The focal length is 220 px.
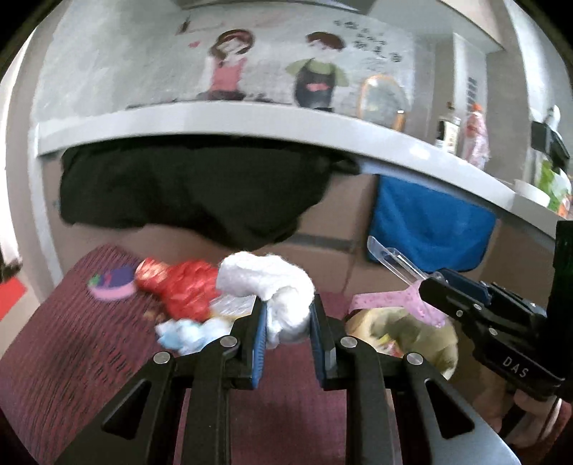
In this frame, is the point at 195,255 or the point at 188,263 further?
the point at 195,255

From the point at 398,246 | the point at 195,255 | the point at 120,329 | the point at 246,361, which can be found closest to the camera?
the point at 246,361

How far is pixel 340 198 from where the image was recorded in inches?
14.40

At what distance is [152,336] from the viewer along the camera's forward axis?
10.71 inches

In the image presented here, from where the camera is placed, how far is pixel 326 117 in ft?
0.944

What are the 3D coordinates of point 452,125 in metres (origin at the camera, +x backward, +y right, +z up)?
(-0.521, 0.577, 0.407)

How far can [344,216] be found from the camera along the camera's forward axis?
379mm

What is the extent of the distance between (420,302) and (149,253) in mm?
505

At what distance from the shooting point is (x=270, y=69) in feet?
2.309

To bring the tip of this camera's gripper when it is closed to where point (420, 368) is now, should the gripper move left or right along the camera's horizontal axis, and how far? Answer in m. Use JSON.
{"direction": "right", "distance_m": 0.047}

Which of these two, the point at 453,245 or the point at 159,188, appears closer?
the point at 159,188

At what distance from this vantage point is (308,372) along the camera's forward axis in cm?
27.4

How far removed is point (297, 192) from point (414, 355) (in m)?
0.286

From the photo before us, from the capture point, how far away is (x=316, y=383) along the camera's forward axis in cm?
25.7

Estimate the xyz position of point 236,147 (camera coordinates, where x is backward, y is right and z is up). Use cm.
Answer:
(-32.7, -8.3, 15.3)

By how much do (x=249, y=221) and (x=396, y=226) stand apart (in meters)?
0.259

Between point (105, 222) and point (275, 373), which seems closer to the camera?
point (275, 373)

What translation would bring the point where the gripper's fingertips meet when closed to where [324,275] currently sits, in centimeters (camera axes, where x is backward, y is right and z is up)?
(-30.2, 7.4, -3.3)

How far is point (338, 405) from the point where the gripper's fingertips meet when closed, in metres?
0.215

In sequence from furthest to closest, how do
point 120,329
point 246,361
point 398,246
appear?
point 398,246 → point 120,329 → point 246,361

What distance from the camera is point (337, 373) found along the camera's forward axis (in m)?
0.067

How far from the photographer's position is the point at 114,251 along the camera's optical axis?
1.298 ft

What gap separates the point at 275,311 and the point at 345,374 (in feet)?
0.152

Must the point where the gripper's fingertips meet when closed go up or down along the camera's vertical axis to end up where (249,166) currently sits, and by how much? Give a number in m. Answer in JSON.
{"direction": "up", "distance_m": 0.151}

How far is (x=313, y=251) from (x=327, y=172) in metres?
0.155

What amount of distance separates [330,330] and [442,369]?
38.5 centimetres

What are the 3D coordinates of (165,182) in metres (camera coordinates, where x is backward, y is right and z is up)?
(-0.330, -0.210, 0.103)
